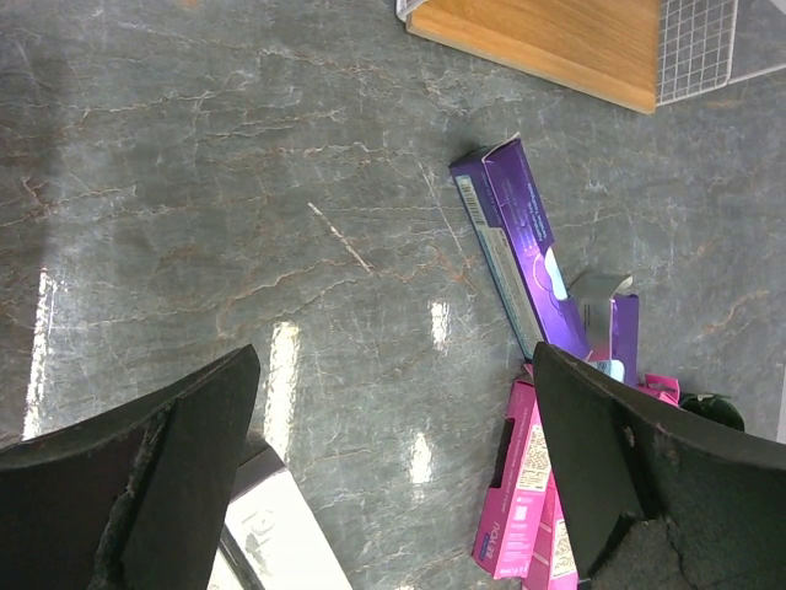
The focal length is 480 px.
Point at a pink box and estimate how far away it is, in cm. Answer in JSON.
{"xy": [517, 491], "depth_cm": 39.2}
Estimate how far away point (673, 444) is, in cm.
7.4
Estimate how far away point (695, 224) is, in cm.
55.6
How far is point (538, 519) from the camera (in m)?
0.41
